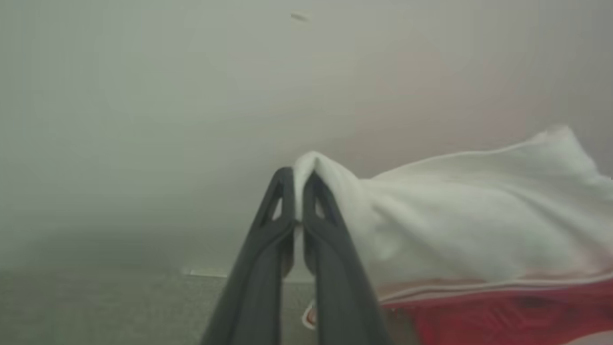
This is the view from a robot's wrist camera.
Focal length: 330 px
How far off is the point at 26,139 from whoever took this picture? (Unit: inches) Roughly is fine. 14 inches
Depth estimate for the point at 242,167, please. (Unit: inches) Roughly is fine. 14 inches
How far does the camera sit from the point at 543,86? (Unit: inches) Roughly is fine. 10 inches
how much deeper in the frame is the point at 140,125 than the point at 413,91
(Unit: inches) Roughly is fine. 2 inches
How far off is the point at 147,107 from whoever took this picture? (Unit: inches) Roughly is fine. 13 inches
